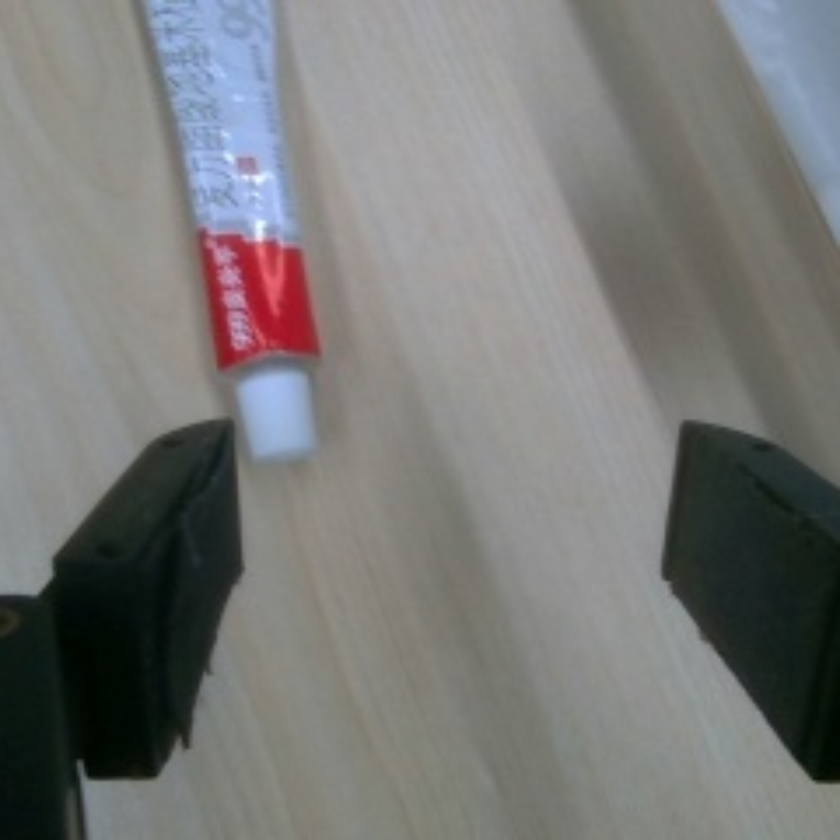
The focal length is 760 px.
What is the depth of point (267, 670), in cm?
16.1
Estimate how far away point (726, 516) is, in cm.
8.9
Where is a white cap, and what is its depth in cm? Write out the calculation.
Location: (274, 390)
Edge pixels: (268, 362), (288, 461)
Size in pixels = sqrt((288 - 268)**2 + (461 - 362)**2) = 101 px
Physical size ~ 2.0 cm
Distance = focal length * physical size / size in pixels = 760 * 2.0 / 101 = 15.0 cm
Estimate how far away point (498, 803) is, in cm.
16.0
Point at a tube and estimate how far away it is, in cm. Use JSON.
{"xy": [211, 36], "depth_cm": 15.9}
